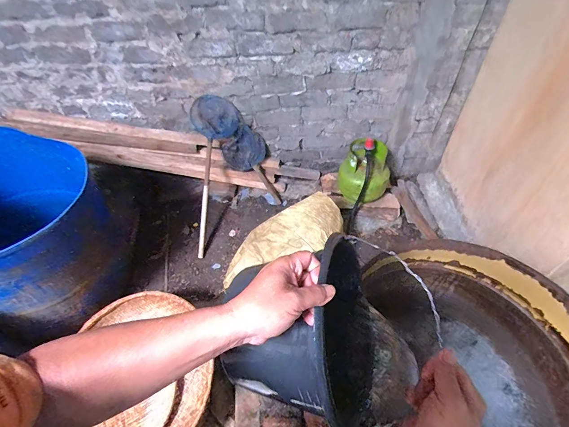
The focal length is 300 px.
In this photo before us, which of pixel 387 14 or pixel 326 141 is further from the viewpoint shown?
pixel 326 141

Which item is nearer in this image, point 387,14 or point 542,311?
point 542,311

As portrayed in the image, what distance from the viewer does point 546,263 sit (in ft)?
3.45

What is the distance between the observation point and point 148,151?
5.344 feet

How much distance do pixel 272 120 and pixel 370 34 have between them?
611mm

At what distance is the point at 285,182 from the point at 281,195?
0.294 feet

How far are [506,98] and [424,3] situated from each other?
1.663ft

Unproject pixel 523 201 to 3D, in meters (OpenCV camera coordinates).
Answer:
(0.923, -0.046, 1.166)

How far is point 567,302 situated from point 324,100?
1.20 metres

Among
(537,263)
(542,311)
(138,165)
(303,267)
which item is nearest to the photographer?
(303,267)

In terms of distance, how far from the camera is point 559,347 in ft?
2.51

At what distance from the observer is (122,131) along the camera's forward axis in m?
1.59

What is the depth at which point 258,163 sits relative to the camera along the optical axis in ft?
6.05

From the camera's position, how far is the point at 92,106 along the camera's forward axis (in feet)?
4.91

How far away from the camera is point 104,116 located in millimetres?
1543

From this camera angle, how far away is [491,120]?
4.361ft

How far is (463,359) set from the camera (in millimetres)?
1001

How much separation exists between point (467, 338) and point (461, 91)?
1.12m

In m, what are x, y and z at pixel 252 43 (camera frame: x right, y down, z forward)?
(-0.140, -0.743, 1.316)

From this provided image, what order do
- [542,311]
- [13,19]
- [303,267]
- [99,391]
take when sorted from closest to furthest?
[99,391]
[303,267]
[542,311]
[13,19]

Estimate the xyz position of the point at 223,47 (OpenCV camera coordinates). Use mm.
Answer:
(-266, -727, 1319)

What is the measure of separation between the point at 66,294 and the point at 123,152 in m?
0.82

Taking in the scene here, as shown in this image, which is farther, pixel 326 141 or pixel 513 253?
pixel 326 141
